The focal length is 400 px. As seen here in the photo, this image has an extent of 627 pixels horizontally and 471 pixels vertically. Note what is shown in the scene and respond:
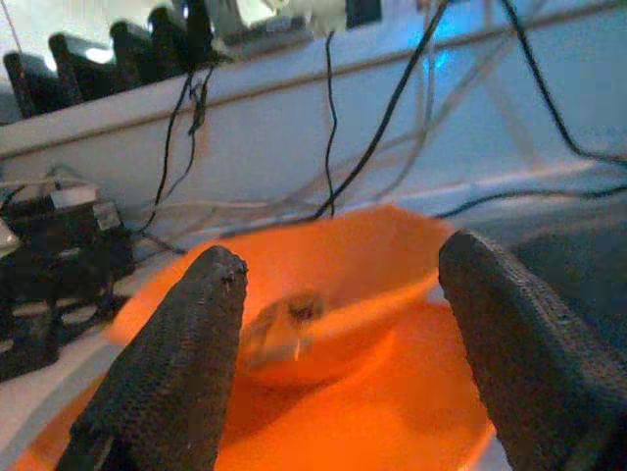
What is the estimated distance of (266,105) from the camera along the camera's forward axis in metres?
0.485

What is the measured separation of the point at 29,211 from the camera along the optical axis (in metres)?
0.487

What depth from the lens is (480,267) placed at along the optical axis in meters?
0.083

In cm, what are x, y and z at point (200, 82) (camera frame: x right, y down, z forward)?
(-14.0, -18.8, 47.5)

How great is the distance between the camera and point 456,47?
1.400 feet

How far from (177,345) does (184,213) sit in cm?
50.9

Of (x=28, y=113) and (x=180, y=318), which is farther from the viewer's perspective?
(x=28, y=113)

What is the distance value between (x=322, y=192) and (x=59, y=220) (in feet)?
1.056

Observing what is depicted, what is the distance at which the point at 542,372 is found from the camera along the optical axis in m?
0.062

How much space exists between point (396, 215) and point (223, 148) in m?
0.302

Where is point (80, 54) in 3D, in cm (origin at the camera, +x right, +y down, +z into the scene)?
(-34.4, -26.9, 57.3)

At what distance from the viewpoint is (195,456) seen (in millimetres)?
68

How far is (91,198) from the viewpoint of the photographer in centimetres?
51.2

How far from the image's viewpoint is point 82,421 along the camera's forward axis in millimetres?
57

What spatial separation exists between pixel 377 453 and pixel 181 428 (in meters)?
0.120

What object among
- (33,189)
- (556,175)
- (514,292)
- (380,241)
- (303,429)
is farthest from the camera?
(33,189)

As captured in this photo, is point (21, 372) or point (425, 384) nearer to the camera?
point (425, 384)

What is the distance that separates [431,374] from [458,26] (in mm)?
372

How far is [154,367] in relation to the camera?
6.2cm

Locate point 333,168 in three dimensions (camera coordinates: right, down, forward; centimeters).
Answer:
(2.0, -8.6, 48.4)

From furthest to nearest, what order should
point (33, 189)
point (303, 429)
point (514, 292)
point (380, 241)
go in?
point (33, 189), point (380, 241), point (303, 429), point (514, 292)

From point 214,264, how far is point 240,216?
1.468 ft

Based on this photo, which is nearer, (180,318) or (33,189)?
(180,318)
